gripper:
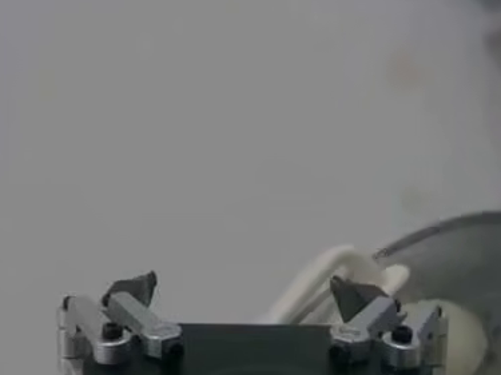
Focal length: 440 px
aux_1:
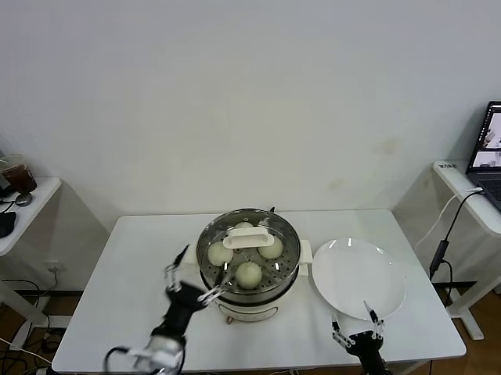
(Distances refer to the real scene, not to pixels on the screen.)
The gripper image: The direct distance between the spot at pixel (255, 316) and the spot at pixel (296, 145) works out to 0.263 m.
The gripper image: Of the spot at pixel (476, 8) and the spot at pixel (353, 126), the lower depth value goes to the spot at pixel (353, 126).
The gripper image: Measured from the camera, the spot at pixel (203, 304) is 0.616 m away.
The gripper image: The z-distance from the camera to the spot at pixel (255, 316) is 0.637 m.
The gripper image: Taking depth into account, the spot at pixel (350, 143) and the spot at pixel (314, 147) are 0.062 m apart.
